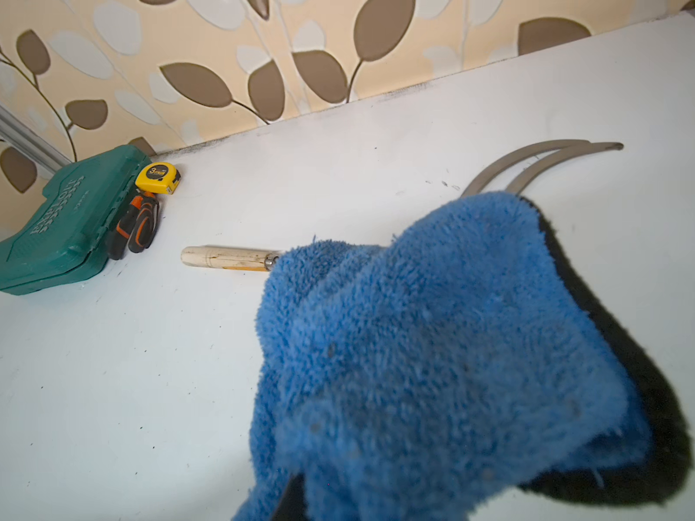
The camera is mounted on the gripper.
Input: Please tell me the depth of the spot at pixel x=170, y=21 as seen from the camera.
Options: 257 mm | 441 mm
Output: 441 mm
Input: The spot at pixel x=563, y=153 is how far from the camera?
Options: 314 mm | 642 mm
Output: 314 mm
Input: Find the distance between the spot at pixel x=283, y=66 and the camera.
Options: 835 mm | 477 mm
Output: 477 mm
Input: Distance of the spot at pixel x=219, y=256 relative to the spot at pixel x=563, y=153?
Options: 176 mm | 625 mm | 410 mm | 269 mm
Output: 410 mm
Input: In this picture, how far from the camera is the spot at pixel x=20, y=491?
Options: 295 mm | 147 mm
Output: 295 mm
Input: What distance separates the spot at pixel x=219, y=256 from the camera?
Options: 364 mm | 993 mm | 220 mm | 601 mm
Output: 364 mm
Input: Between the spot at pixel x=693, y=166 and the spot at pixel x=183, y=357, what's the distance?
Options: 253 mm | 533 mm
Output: 533 mm
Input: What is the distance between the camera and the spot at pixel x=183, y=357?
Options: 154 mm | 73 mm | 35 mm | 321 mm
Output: 321 mm
